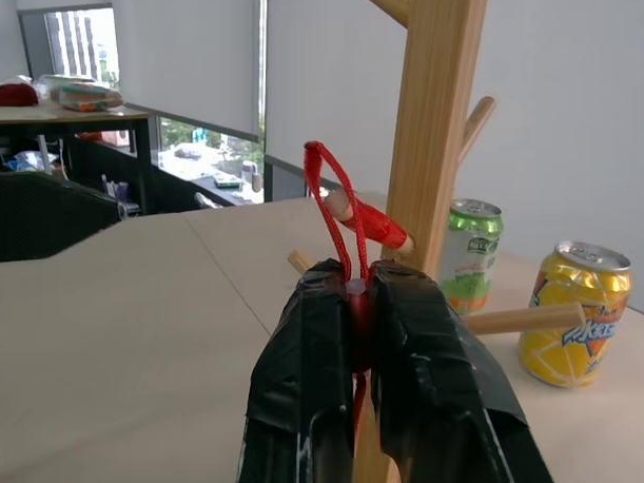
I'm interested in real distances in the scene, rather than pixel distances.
* **Euclidean the spot at 588,356–the spot at 590,397:** 0.033m
* **the spot at 626,275–the spot at 322,272 distance:** 0.325m
* **the spot at 322,272 range from camera:** 0.090m
